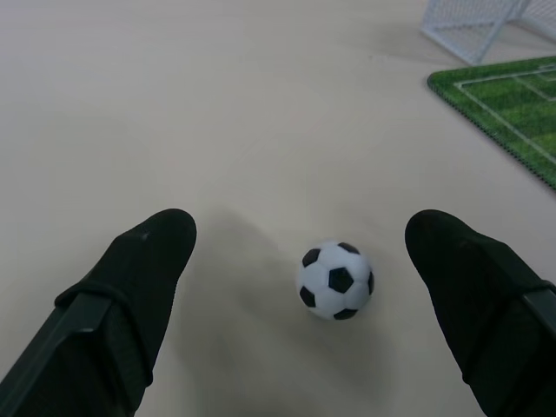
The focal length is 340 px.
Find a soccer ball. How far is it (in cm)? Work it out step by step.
Pixel: (335, 279)
Edges: (308, 309), (359, 251)
Apparent size = sqrt((359 - 308)^2 + (309 - 251)^2) = 77 px
Real size: about 2.3 cm
Distance = focal length * real size / apparent size = 340 * 2.3 / 77 = 10.2 cm
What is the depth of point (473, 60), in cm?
22.7
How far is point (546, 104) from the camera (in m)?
0.19
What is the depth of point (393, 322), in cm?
9.9
